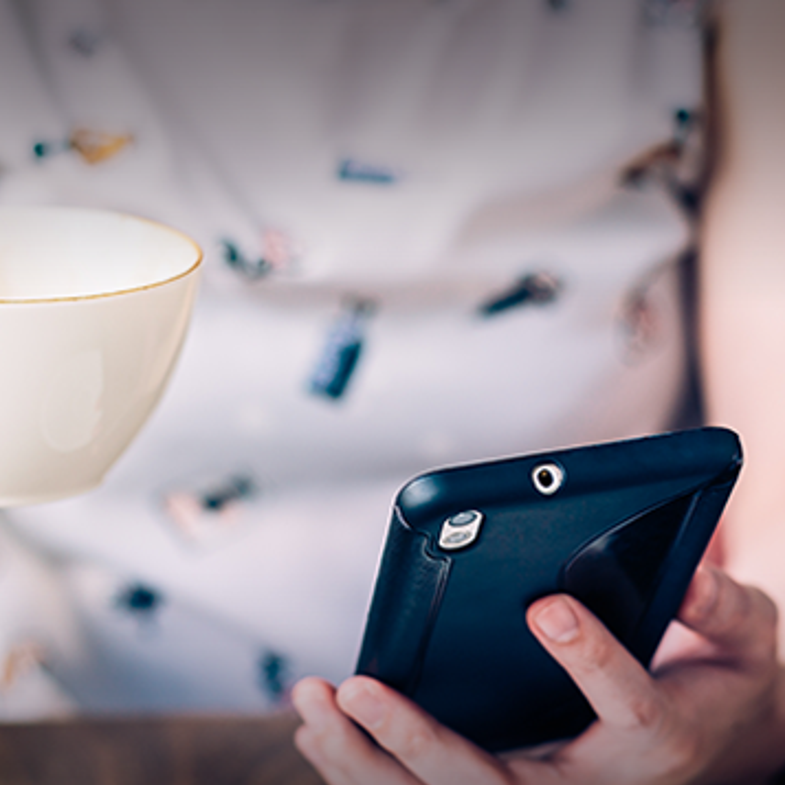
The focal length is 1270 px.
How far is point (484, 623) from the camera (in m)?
0.352
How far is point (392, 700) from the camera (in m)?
0.350
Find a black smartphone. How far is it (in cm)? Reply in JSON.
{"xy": [533, 555], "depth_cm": 32.9}
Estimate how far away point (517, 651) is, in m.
0.367
